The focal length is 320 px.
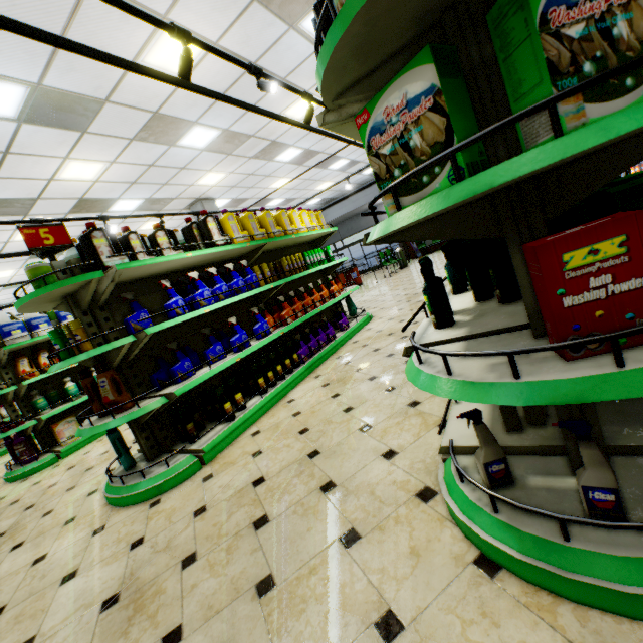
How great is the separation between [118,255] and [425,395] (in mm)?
2865

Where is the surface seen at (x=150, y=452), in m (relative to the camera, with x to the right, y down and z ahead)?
(-1.66, 1.27, 3.12)

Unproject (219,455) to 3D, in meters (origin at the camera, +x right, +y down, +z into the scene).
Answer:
(-0.96, 1.27, 3.04)

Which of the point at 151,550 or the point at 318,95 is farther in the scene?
the point at 318,95

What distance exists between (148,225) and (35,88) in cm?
739

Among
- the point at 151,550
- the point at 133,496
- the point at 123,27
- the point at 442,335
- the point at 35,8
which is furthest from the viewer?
the point at 123,27

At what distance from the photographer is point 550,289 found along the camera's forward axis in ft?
3.03

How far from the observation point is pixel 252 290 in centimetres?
394

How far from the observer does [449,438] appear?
69.8 inches

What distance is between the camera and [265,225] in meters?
4.53

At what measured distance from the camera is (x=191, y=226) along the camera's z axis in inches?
146

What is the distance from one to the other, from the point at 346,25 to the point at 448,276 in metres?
1.71

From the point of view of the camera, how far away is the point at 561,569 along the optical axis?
1027 mm

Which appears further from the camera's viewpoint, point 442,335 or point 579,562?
point 442,335

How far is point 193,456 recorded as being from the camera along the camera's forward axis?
2.92m

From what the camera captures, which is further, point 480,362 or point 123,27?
point 123,27

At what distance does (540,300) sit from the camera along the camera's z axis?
40.1 inches

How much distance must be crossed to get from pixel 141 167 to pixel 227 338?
6.03m

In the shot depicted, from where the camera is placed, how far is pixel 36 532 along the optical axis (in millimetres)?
2916

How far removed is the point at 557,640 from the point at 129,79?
7.08 meters

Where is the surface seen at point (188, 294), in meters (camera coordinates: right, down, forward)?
(-1.47, -0.29, 3.54)

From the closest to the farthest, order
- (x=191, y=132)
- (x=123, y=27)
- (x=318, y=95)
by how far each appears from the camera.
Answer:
(x=123, y=27)
(x=191, y=132)
(x=318, y=95)

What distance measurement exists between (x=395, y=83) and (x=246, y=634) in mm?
2110
